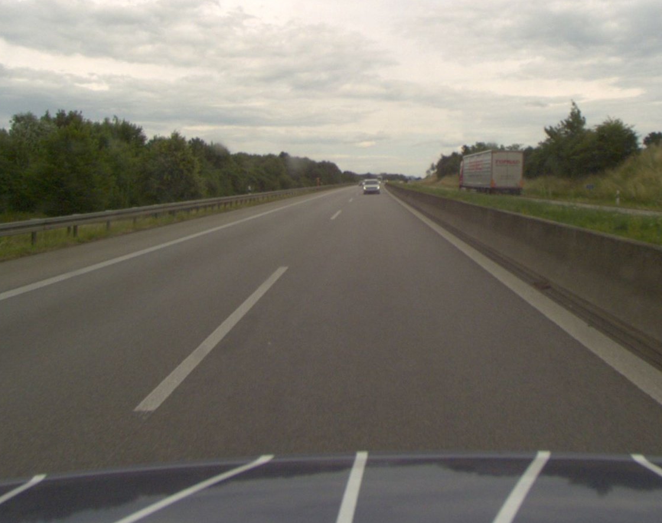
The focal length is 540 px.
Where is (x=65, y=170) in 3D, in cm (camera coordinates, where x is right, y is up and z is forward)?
(-1624, 579, 3387)

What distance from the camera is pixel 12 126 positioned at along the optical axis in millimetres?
59373

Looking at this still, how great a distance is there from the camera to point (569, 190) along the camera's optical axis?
5103 centimetres

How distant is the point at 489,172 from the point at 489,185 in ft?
3.51

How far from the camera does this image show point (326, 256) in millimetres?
11805

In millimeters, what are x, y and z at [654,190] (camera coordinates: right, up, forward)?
(23258, 5072, 36765)

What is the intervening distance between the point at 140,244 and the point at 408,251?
7774 millimetres

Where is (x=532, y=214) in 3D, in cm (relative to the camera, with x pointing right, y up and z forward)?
(433, 102, 1117)

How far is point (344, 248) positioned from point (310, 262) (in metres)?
2.18

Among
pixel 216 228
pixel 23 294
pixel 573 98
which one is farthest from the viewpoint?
pixel 573 98

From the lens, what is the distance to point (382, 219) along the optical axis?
2113cm

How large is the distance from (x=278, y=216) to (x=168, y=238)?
28.8 feet

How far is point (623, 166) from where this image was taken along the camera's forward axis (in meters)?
47.3

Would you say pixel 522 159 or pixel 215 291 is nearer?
pixel 215 291

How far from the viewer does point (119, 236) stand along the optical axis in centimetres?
1737

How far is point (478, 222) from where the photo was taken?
12.8m

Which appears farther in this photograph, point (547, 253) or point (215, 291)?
point (215, 291)

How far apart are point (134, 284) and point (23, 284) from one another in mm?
2095

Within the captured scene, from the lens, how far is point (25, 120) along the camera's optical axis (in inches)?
2361

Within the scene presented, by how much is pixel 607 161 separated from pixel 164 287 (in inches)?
2014

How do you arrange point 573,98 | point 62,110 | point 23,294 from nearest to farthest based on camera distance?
1. point 23,294
2. point 573,98
3. point 62,110

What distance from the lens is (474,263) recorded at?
10.3 metres
